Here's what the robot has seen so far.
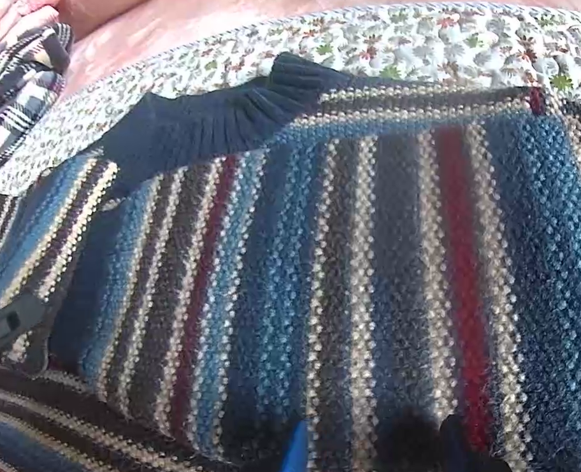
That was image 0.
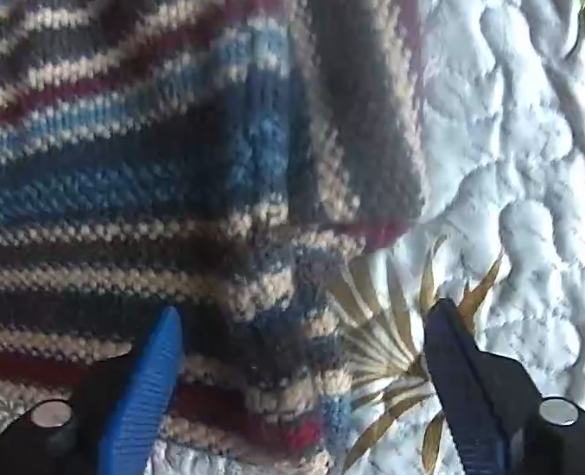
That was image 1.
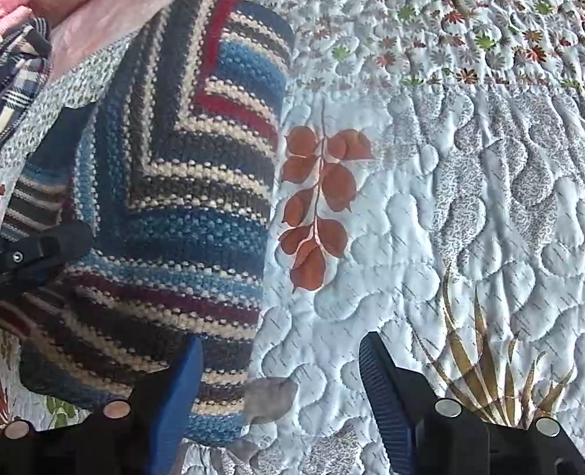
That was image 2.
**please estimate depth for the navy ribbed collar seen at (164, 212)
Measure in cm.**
16 cm

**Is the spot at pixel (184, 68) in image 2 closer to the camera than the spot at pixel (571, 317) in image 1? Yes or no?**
no

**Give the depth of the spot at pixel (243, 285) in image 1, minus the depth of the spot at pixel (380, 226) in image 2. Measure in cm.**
-4 cm

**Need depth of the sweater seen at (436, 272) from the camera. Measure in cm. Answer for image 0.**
13 cm

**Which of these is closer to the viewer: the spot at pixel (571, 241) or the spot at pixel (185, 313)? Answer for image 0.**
the spot at pixel (571, 241)

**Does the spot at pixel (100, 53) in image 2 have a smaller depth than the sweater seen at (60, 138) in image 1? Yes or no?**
no

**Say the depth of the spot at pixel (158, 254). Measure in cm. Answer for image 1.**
16 cm

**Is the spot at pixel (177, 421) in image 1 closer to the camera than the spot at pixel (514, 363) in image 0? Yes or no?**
no

